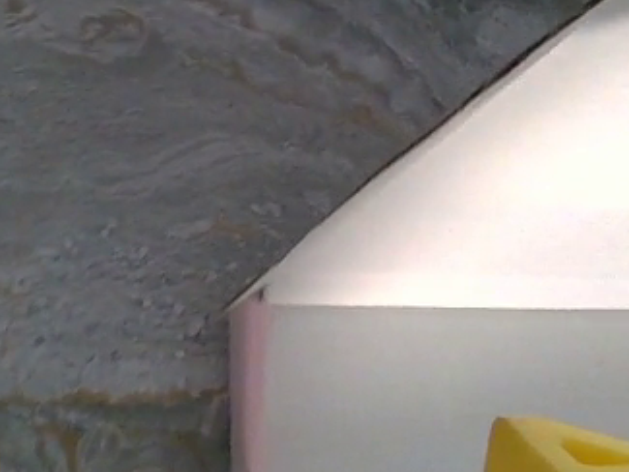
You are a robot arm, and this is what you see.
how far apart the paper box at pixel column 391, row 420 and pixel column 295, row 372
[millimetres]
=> Roughly 37mm
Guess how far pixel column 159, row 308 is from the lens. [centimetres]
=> Roughly 22.5cm
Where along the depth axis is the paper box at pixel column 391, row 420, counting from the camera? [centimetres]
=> Roughly 25.3cm
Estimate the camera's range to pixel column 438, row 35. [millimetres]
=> Roughly 275mm
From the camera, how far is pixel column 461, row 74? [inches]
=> Roughly 10.9in
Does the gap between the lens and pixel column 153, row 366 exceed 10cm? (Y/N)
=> Y
